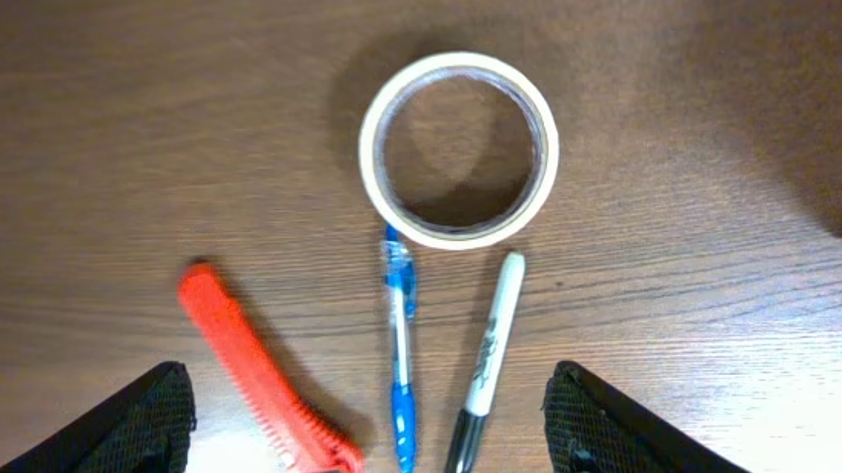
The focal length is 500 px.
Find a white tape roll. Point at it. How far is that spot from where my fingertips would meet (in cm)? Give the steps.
Where the fingertips would meet: at (368, 386), depth ≈ 9.5 cm
White tape roll: at (460, 63), depth ≈ 23.5 cm
Ahead = object depth - fingertip depth = 23.5 - 9.5 = 14.0 cm
Right of the fingertips ≈ 4.2 cm
Down from the fingertips ≈ -10.3 cm
Distance = √(ahead² + right² + down²) = √(14.0² + 4.2² + (-10.3)²) = 17.9 cm
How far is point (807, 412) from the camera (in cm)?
24.6
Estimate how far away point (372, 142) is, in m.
0.249
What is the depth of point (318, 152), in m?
0.276
